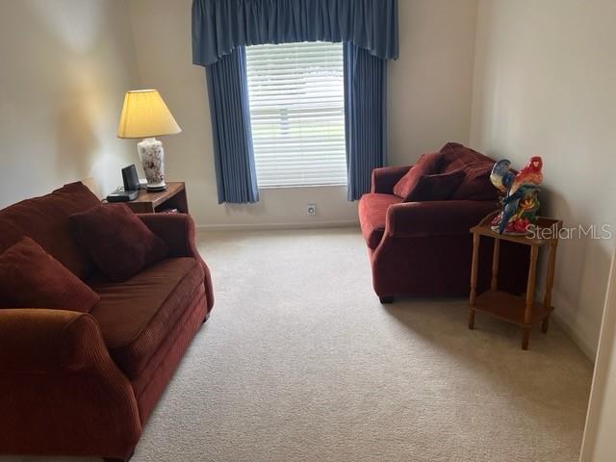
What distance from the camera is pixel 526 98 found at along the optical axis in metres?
2.99

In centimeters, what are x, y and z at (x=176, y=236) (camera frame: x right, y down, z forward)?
(-79, 3, 273)

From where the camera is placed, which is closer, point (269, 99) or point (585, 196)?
point (585, 196)

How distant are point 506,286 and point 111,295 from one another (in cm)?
229

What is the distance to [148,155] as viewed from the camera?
136 inches

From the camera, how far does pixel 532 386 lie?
2.13 metres

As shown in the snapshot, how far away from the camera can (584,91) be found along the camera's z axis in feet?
7.58

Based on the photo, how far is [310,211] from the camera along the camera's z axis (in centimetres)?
453

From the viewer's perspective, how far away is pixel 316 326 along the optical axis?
108 inches

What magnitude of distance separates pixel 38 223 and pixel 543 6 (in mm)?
3088

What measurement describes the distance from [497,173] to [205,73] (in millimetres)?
2793

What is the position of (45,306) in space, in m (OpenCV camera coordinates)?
(-1.05, 0.30, 1.82)

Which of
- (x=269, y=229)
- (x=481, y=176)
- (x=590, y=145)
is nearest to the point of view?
(x=590, y=145)

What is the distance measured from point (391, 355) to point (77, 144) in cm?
262

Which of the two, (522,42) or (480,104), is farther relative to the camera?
(480,104)

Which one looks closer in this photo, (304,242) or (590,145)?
(590,145)

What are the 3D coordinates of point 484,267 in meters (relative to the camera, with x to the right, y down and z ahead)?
(1.10, 0.23, 2.84)

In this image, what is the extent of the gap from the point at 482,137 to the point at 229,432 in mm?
3147

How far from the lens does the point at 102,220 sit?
2.42 meters

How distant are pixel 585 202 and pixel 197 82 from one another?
3.31 meters

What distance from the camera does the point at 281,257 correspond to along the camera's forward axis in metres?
3.85

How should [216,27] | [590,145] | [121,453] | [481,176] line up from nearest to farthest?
[121,453] < [590,145] < [481,176] < [216,27]

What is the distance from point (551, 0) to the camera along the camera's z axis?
2.63m
